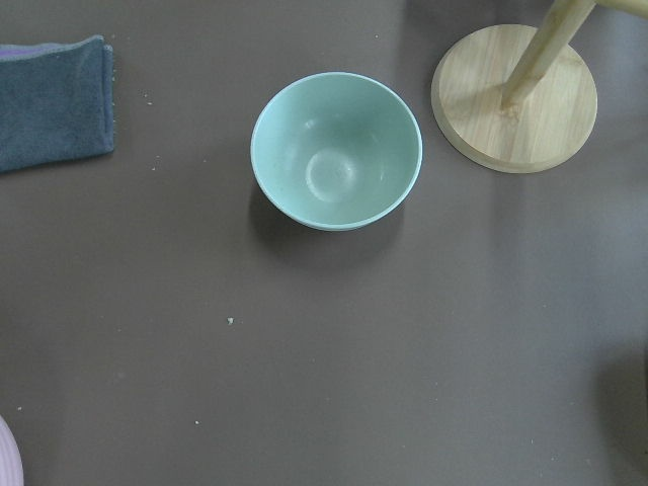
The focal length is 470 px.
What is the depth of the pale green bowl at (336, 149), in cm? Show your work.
True size ≈ 13.2 cm
Edges: (279, 93), (393, 208)
Apparent size = √((393 − 279)² + (208 − 93)²) = 162 px
Depth = focal length × true size / apparent size = 470 × 13.2 / 162 = 38.3 cm
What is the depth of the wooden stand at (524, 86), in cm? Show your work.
True size ≈ 14.8 cm
Edges: (431, 89), (594, 85)
Apparent size = √((594 − 431)² + (89 − 85)²) = 163 px
Depth = focal length × true size / apparent size = 470 × 14.8 / 163 = 42.7 cm
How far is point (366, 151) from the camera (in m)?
0.406
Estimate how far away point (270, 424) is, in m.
0.366
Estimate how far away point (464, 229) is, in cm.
40.5
